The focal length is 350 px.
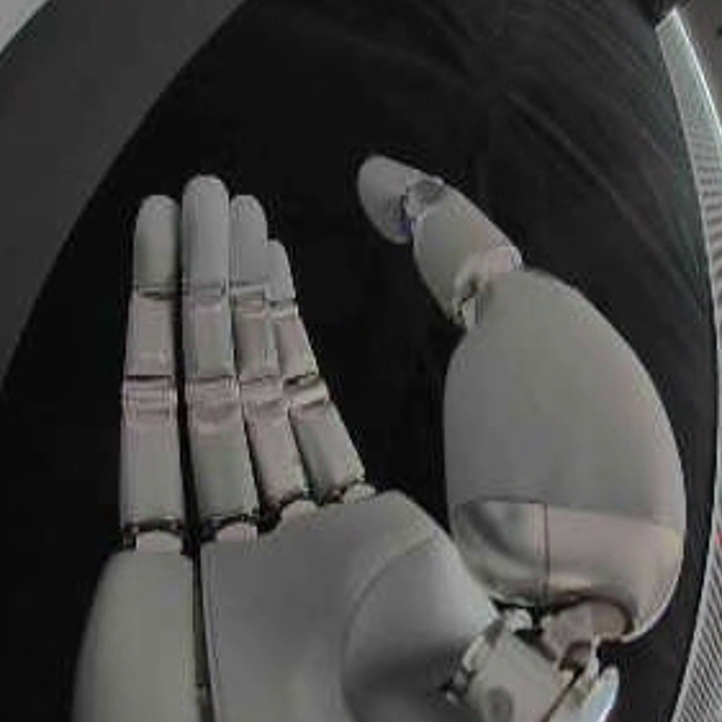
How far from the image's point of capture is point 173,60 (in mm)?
227

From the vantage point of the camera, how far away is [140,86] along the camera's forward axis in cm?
20.5

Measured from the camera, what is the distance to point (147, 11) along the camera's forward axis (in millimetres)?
165

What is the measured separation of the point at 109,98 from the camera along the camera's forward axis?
0.180 metres

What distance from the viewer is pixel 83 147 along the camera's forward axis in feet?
0.590
